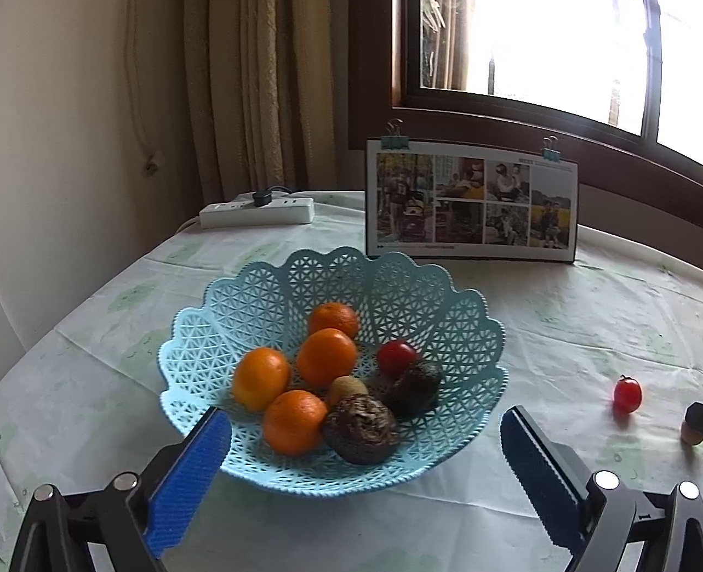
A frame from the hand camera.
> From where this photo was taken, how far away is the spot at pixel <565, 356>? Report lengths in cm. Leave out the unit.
24.7
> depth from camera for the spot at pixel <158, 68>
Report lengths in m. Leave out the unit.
0.595
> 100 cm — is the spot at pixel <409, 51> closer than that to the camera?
Yes.
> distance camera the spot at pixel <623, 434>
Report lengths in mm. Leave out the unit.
170
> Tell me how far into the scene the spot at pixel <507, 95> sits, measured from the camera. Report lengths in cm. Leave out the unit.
79.2
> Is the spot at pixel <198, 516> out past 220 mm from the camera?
No.
